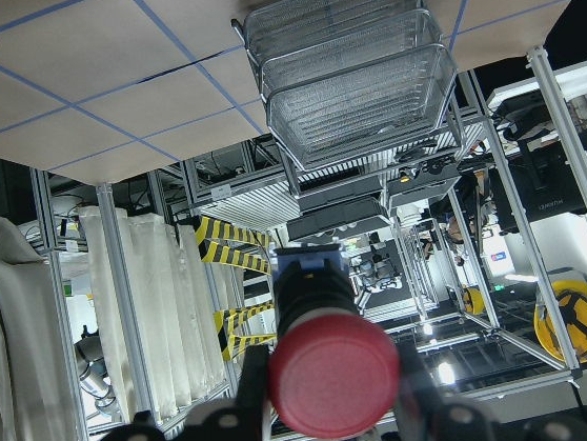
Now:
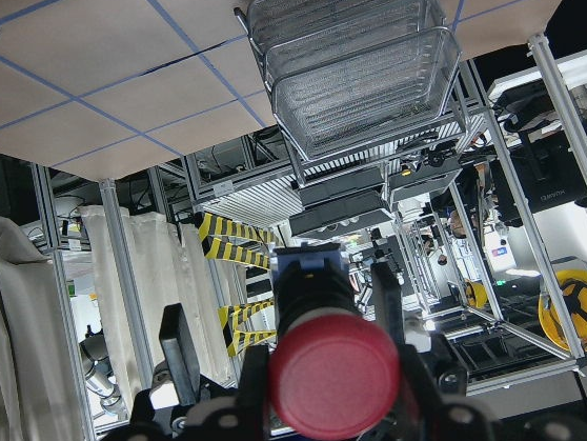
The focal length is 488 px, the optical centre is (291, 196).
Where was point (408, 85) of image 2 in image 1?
[405, 98]
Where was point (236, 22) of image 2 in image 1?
[233, 33]
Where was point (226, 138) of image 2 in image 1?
[224, 145]
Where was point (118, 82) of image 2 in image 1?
[114, 90]
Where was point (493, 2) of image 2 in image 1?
[492, 15]
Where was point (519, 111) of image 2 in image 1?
[518, 120]
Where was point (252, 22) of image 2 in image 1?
[250, 33]
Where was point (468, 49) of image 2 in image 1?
[467, 61]
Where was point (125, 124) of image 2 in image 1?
[122, 130]
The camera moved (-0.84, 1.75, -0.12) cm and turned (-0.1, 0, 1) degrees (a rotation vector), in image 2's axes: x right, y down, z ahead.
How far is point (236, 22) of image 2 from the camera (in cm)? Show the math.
Same point in image 1: (233, 33)
Lens distortion: small
Without the rotation = (233, 33) rotated by (0.1, 0, -1) degrees = (230, 33)
Shift in y = 33 - 22 = 11 px
Pixels from centre = 33 - 196 = -163 px
Depth = (focal length × move down - pixels from centre × move ahead) / shift = (488 × 1.75 - (-163) × (-0.12)) / 11 = (854 - 19.56) / 11 = 834.44 / 11 = 75.9 cm
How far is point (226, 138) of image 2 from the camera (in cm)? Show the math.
Same point in image 1: (224, 145)
Lens distortion: small
Without the rotation = (224, 145) rotated by (0.1, 0, -1) degrees = (223, 145)
Shift in y = 145 - 138 = 7 px, too small to triangulate
Depth by eye ≈ 126.1 cm
